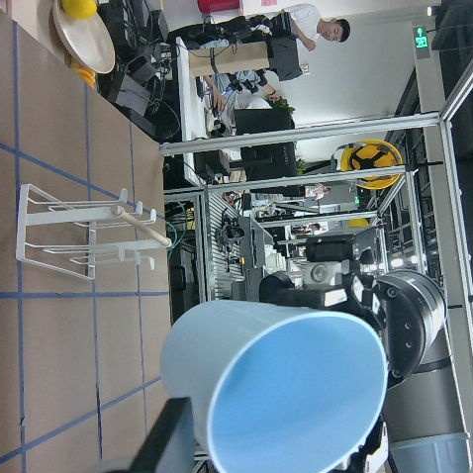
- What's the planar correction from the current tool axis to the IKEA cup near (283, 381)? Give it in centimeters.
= 2.0 to the left, then 3.7 down
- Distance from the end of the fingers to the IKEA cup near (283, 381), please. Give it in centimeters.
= 11.0
